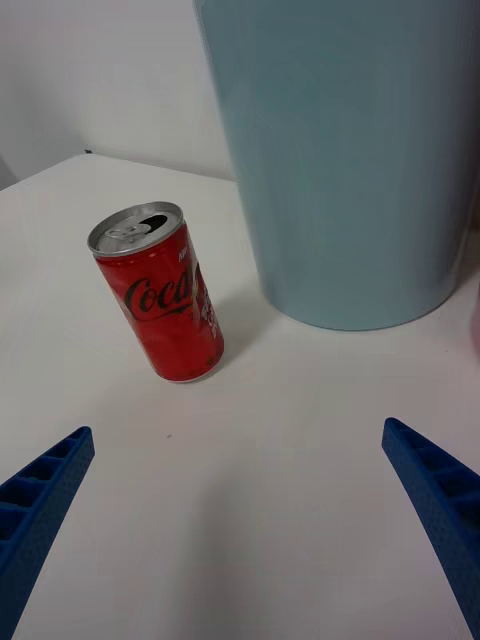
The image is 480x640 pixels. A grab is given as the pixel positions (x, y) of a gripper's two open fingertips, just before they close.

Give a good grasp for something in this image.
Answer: [[97, 287], [205, 248]]

